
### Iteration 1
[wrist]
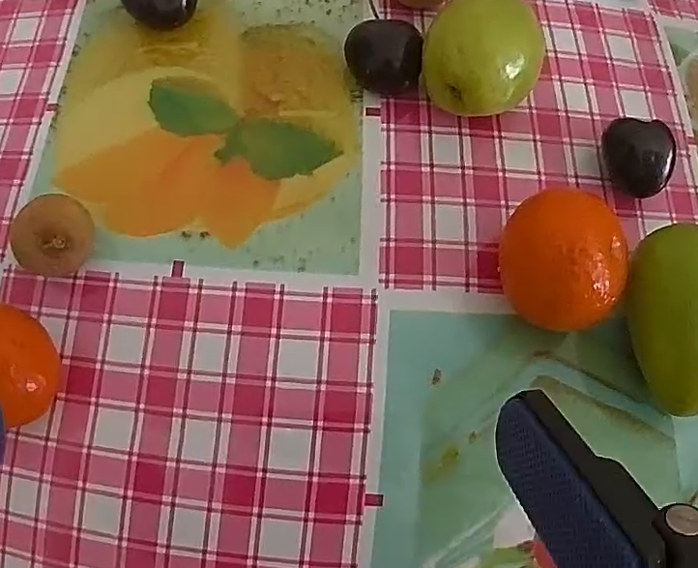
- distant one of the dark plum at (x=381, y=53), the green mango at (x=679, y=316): dark plum

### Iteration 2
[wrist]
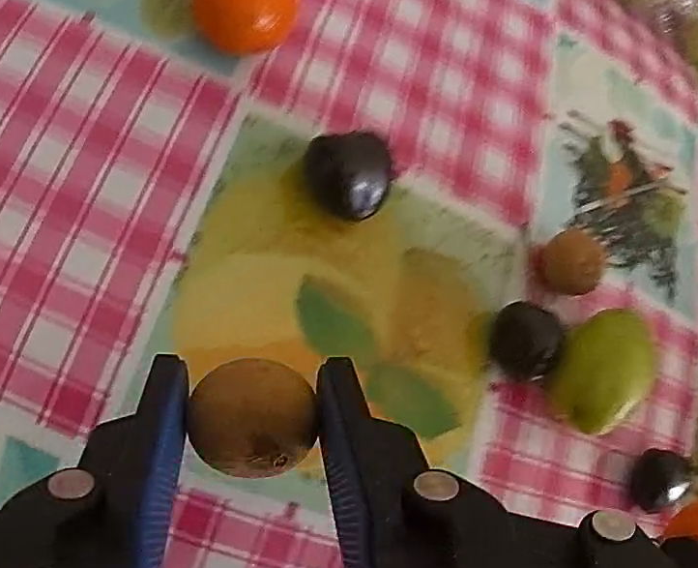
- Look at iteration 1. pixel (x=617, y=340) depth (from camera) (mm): 182
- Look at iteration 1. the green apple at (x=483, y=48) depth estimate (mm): 173

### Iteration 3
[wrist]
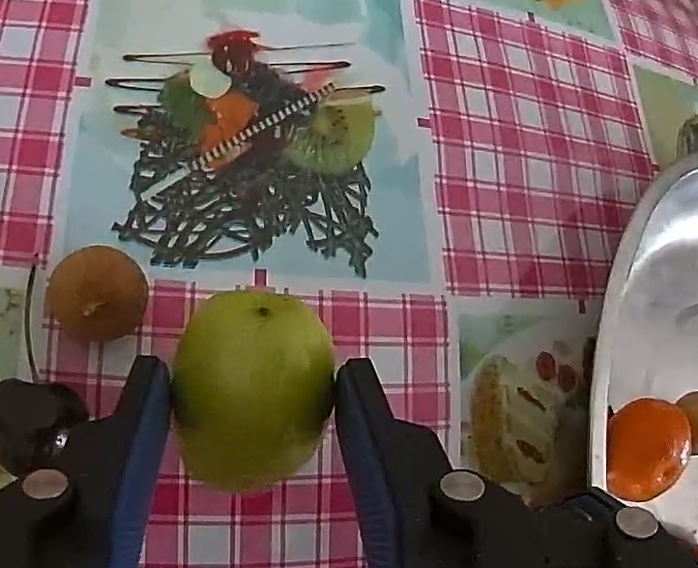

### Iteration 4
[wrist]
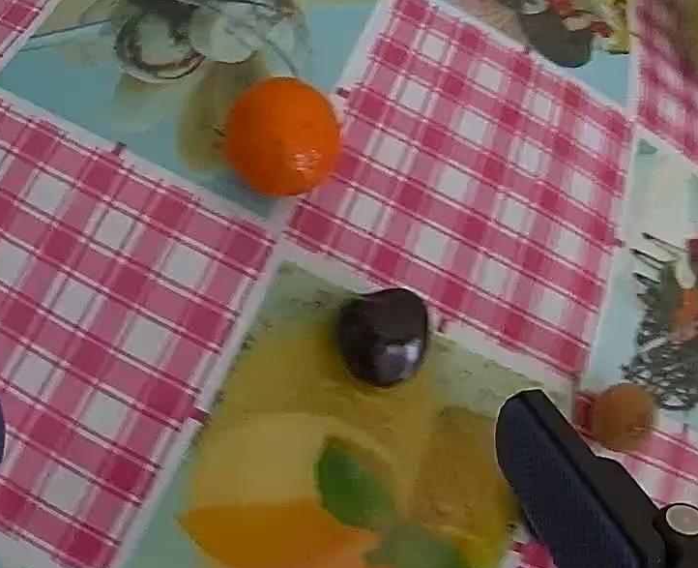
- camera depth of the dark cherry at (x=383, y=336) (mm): 172

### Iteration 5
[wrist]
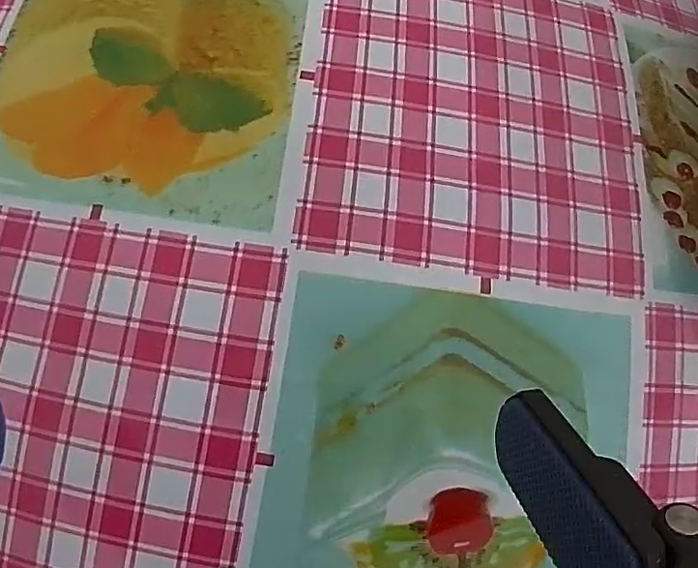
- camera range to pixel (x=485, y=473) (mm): 171

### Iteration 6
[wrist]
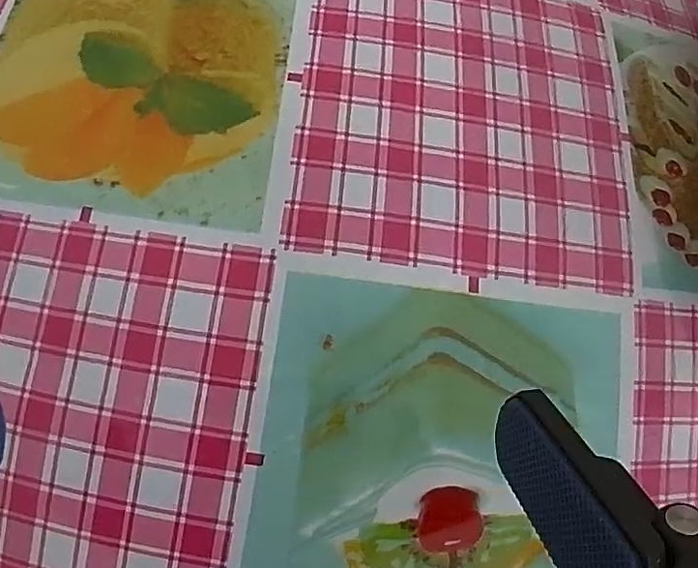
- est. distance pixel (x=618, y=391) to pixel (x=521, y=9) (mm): 152
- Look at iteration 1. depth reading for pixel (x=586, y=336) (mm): 182
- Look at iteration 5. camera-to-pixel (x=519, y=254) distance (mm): 191
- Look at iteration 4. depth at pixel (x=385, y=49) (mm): 226
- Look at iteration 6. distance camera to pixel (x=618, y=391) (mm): 186
